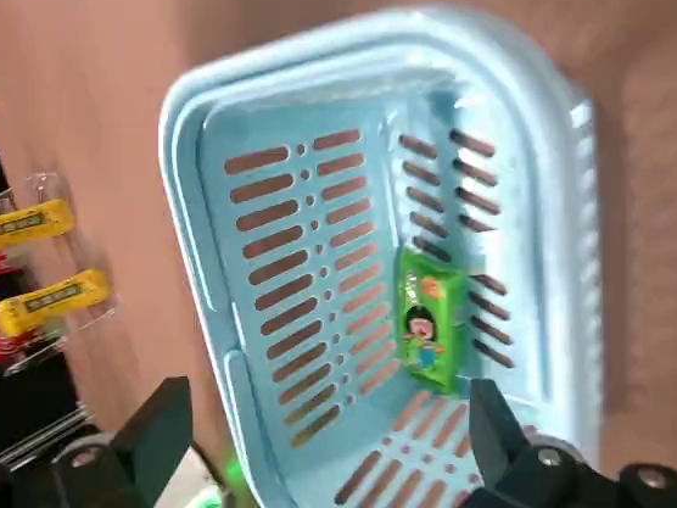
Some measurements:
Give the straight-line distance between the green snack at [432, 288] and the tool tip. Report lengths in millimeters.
225 mm in a straight line.
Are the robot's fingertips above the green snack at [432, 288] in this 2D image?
No.
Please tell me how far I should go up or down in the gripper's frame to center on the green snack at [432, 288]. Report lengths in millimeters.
Shift 26 mm down.
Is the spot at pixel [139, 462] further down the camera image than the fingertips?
Yes.
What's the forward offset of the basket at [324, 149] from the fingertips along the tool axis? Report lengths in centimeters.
It's 20.7 cm.
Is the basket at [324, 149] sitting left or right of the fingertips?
From what I can see, left.
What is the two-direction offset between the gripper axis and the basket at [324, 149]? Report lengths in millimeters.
The gripper should go 18 mm left and 82 mm up.
